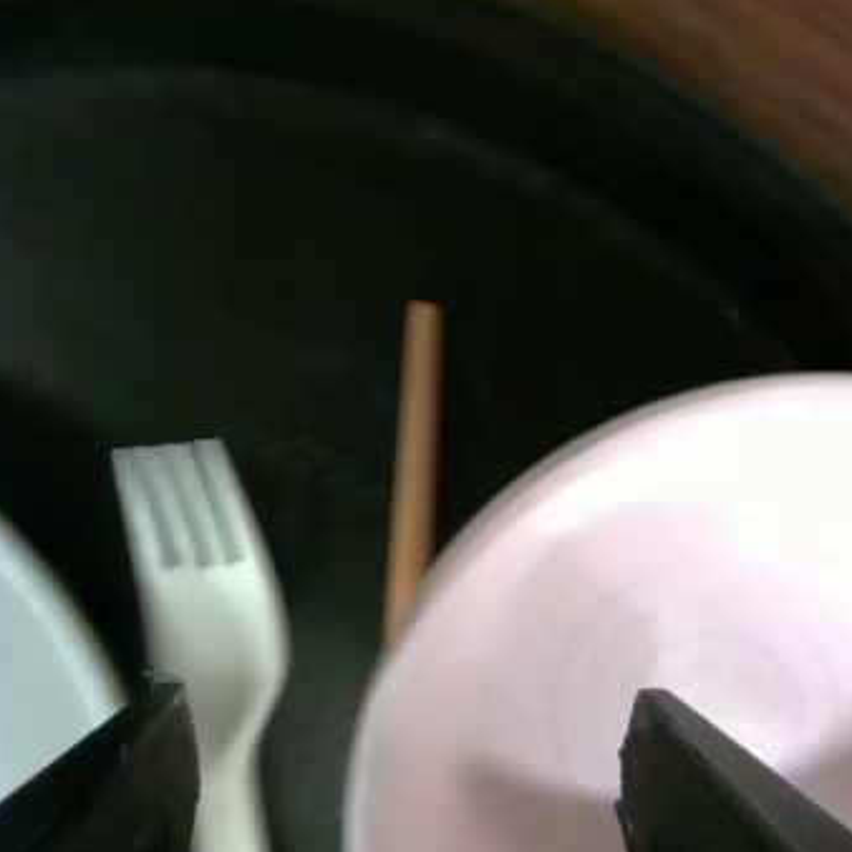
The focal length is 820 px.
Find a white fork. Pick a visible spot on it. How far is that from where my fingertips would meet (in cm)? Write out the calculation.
Where the fingertips would meet: pixel (406, 728), depth: about 9.5 cm
White fork: pixel (200, 558), depth: about 16.0 cm
Forward = object depth - fingertip depth = 16.0 - 9.5 = 6.5 cm
Right of the fingertips: about -4.0 cm
Down from the fingertips: about -0.9 cm
Total distance = sqrt(forward^2 + right^2 + down^2) = sqrt(6.5^2 + (-4.0)^2 + (-0.9)^2) = 7.7 cm
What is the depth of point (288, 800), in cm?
16.4
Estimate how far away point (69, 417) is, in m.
0.16
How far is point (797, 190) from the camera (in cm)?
14.6
